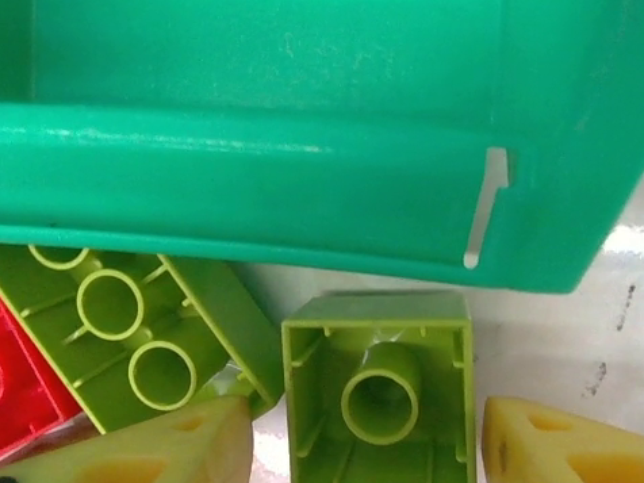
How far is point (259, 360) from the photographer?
0.334 ft

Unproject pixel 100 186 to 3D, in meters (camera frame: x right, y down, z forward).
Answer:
(-0.031, -0.008, 0.076)

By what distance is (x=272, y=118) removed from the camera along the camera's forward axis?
6.4 cm

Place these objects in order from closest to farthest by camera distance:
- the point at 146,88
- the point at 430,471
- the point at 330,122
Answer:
1. the point at 330,122
2. the point at 430,471
3. the point at 146,88

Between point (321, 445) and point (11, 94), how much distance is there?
95 mm

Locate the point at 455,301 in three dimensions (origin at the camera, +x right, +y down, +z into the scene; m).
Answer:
(0.025, 0.011, 0.097)

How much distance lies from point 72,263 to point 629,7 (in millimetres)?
96

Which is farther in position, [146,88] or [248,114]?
[146,88]

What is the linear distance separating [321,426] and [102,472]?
0.130ft

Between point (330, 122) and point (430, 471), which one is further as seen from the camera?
point (430, 471)

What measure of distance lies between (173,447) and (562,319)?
0.240ft

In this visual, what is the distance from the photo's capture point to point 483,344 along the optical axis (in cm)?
10.5

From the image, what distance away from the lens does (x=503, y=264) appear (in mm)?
69

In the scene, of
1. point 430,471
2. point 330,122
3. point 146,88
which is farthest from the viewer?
point 146,88

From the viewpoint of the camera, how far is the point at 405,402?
0.316 ft

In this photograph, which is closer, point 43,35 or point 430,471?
point 430,471

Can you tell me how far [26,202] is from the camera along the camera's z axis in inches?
3.23

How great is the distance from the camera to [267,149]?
0.065 m

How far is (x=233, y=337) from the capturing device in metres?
0.099

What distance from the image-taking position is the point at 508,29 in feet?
0.301

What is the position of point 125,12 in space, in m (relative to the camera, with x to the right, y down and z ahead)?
(-0.041, -0.047, 0.112)

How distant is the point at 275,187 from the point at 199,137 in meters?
0.011

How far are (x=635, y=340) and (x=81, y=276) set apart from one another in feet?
0.349
